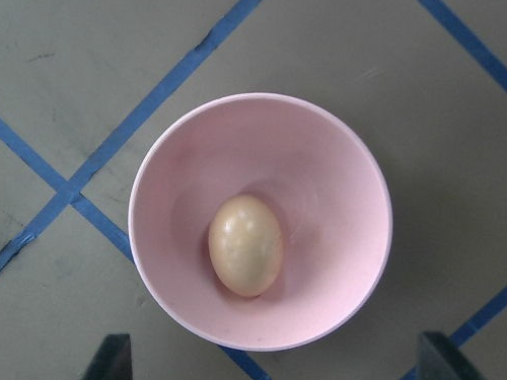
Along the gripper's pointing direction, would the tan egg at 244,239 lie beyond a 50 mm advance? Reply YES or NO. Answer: YES
